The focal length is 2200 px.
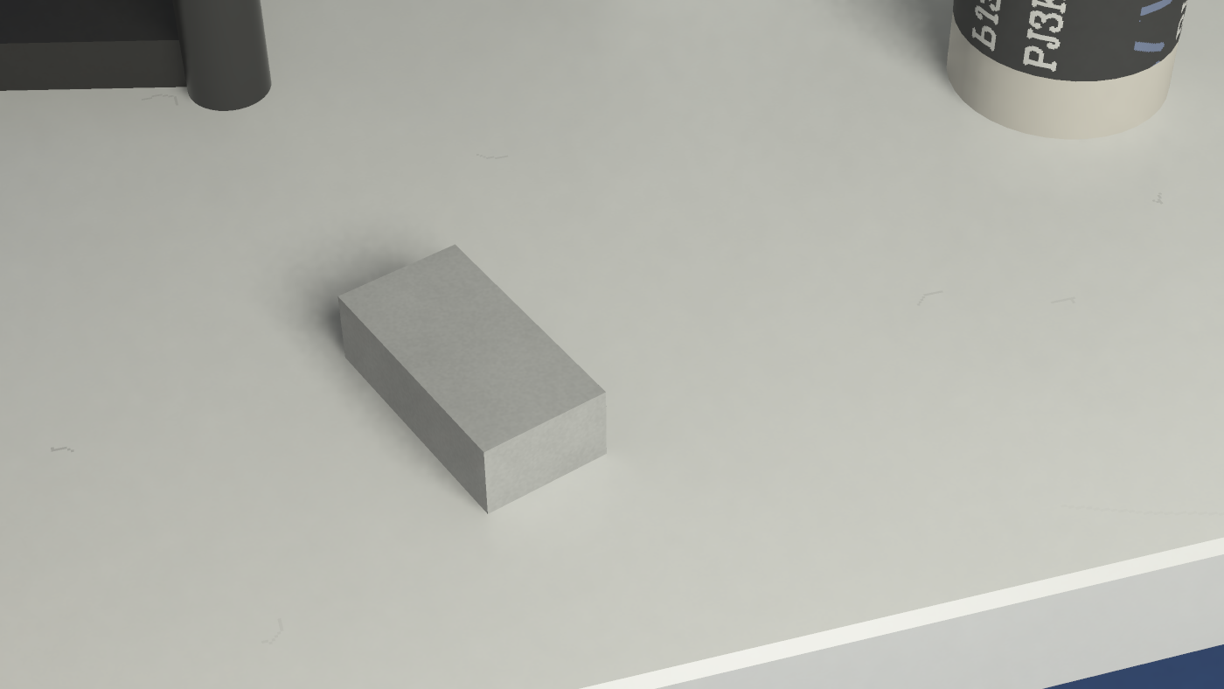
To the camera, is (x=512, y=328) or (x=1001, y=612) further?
(x=512, y=328)

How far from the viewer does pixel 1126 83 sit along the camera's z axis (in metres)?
0.456

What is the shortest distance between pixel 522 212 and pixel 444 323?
54 millimetres

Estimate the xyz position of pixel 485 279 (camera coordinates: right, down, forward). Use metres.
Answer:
(-0.023, -0.012, 0.408)

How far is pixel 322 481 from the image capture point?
39.2 cm

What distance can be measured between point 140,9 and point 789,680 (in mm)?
216

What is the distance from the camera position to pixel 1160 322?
0.421 metres

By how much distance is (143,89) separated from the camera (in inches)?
18.84

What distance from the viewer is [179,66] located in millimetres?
476

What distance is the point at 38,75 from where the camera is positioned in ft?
1.562

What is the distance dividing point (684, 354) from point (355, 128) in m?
0.098

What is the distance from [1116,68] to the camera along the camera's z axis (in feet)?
1.484

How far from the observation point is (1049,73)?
45.3cm

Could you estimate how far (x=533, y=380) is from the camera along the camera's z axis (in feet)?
1.273

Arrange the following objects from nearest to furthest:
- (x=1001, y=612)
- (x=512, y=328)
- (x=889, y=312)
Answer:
1. (x=1001, y=612)
2. (x=512, y=328)
3. (x=889, y=312)

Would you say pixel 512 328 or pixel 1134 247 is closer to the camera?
pixel 512 328

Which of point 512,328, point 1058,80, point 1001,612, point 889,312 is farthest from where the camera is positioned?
point 1058,80

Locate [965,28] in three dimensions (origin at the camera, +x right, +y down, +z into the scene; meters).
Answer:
(0.075, -0.067, 0.464)

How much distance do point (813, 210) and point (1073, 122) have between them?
0.060m

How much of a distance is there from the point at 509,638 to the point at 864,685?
0.062 meters

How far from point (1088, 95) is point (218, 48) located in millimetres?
182

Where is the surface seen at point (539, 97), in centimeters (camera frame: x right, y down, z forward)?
(-1.6, -5.3, 47.6)
